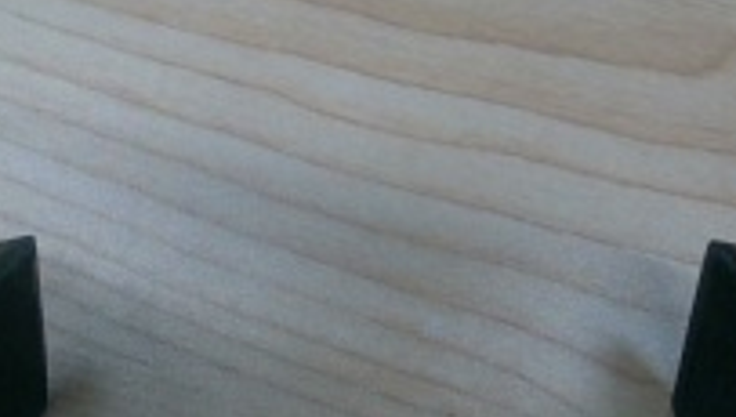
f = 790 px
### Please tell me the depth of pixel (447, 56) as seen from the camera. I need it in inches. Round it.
5in or so.

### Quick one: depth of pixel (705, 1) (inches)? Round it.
I'd estimate 6in.

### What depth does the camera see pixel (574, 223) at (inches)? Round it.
5in, roughly.

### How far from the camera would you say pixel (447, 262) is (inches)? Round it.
The depth is 4in.

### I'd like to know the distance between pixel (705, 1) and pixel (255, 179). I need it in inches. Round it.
Roughly 3in.

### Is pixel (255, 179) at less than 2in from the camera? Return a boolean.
False

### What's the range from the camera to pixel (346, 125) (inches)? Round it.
Somewhere near 5in.

